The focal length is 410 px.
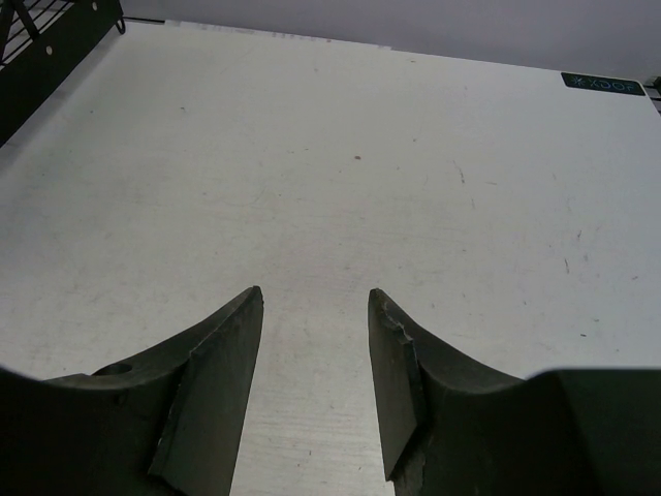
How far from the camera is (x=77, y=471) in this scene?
4.8 cm

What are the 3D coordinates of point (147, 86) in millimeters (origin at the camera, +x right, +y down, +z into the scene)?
(-217, -199, 475)

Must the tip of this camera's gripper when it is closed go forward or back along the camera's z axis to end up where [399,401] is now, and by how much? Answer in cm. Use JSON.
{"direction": "back", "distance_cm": 6.7}

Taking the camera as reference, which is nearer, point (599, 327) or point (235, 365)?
point (235, 365)

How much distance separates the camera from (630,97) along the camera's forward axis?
1.760ft

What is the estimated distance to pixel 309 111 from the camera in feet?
1.543

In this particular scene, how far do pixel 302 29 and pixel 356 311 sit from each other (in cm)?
44.7

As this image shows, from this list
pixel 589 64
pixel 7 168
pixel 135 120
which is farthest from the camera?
pixel 589 64

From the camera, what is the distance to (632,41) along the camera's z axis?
544 millimetres

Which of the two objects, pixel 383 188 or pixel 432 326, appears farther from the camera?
pixel 383 188

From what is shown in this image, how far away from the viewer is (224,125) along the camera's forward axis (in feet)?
1.465

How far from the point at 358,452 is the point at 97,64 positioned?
52.5cm

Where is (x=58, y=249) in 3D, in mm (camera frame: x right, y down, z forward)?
(-235, -4, 346)

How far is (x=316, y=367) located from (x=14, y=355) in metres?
0.222

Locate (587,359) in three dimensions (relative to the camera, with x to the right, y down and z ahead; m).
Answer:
(0.208, 0.085, 0.325)

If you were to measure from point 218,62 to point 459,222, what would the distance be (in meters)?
0.361

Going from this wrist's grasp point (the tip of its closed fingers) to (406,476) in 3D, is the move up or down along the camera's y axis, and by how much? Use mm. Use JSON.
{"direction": "down", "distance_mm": 28}

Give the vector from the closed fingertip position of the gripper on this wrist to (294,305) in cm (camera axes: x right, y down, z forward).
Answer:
(-2.3, 2.6, 18.4)

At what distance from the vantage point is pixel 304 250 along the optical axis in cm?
36.3

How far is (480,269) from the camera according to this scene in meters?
0.366

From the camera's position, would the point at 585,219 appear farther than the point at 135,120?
No

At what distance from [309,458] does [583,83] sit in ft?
1.923

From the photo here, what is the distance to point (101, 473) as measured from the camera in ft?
0.172

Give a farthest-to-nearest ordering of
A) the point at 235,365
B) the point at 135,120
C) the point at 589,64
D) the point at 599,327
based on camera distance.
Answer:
the point at 589,64 > the point at 135,120 > the point at 599,327 > the point at 235,365

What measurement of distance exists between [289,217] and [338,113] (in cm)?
16.5

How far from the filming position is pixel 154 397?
0.060 metres

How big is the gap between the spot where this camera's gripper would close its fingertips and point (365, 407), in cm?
17.4
